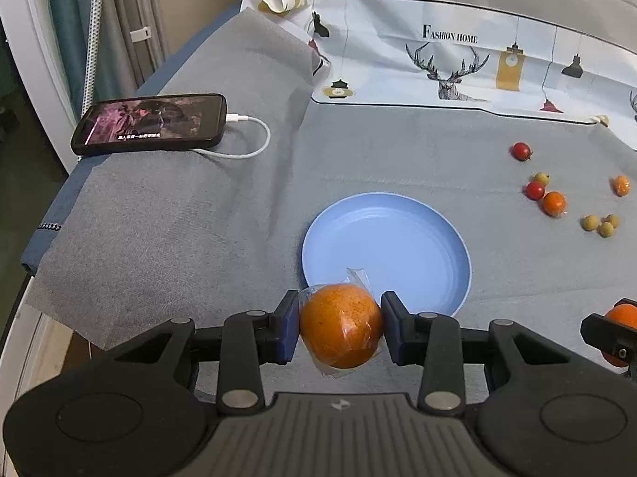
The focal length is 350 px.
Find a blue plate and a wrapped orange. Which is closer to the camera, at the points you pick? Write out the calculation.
Blue plate: pixel (400, 240), depth ≈ 41.9 cm
Wrapped orange: pixel (342, 325), depth ≈ 12.3 cm
Depths: 12.3 < 41.9
Closer to the camera: wrapped orange
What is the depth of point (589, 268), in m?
0.411
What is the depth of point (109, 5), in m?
0.549
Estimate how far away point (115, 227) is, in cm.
22.2
